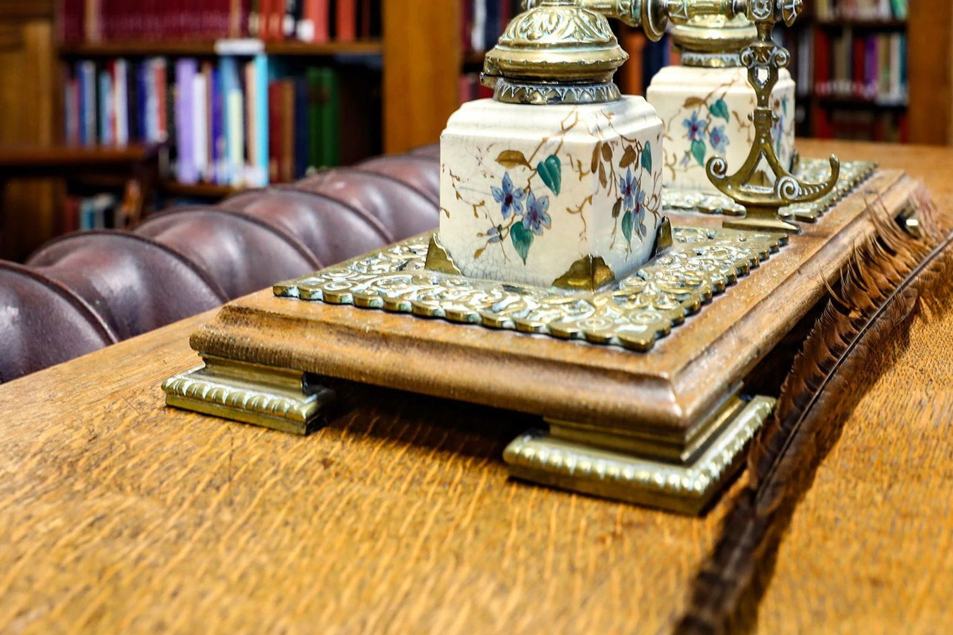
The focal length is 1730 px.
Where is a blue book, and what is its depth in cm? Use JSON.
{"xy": [260, 122], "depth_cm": 324.1}
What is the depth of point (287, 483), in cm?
99.9
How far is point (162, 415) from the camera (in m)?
1.084
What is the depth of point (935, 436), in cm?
104.1
